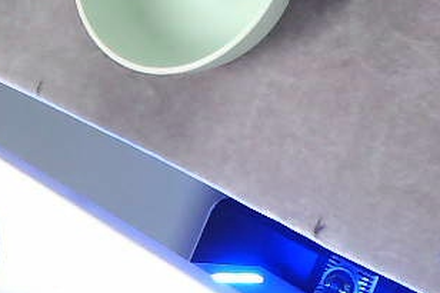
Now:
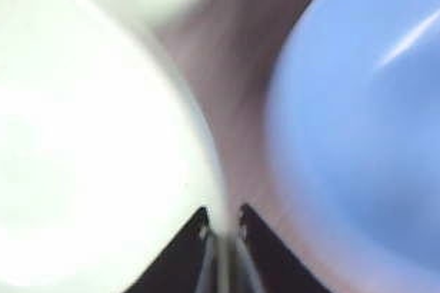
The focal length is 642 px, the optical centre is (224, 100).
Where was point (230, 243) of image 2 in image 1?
on the gripper
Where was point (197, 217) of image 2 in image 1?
on the gripper
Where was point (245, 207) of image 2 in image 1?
on the gripper
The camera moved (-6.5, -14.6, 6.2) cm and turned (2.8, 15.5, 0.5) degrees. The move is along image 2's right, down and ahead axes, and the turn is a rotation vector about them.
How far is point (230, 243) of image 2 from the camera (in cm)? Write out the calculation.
In image 1: it moves with the camera, so can't triangulate
Estimated depth ≈ 11.4 cm
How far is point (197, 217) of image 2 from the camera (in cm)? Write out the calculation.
In image 1: it moves with the camera, so can't triangulate
Estimated depth ≈ 12.2 cm
